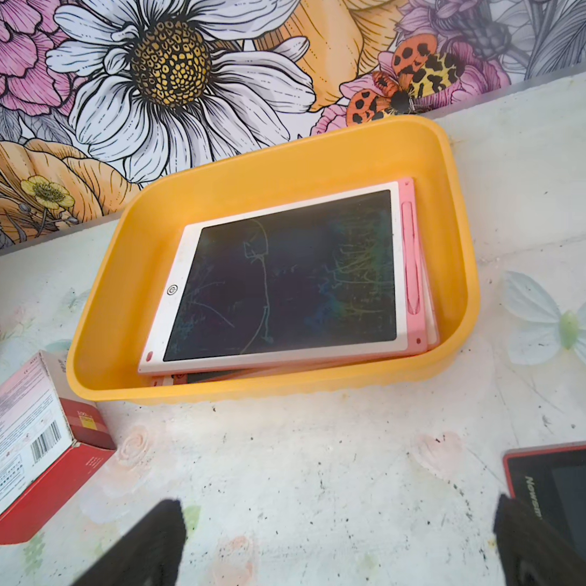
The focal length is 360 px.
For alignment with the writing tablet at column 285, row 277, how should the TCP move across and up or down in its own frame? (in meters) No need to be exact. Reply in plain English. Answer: Go 0.06 m to the left and 0.05 m down.
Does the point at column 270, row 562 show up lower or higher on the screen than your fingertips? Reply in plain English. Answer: In the picture, the point at column 270, row 562 appears lower than the fingertips.
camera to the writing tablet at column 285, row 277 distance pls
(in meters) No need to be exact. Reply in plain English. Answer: I'd estimate 0.37 m.
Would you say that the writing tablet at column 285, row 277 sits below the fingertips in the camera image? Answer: No.
